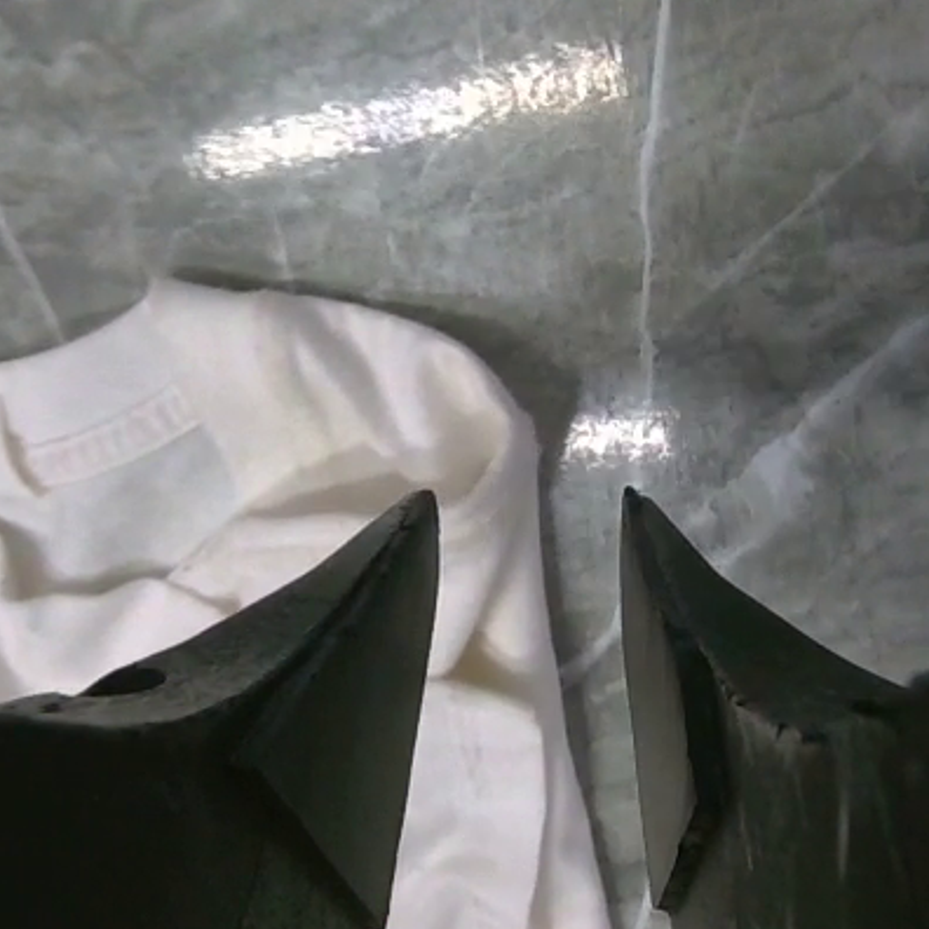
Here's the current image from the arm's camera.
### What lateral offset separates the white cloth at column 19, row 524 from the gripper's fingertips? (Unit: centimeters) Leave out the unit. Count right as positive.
-13.1

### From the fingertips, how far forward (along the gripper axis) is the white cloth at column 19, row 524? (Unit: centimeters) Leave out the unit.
4.2

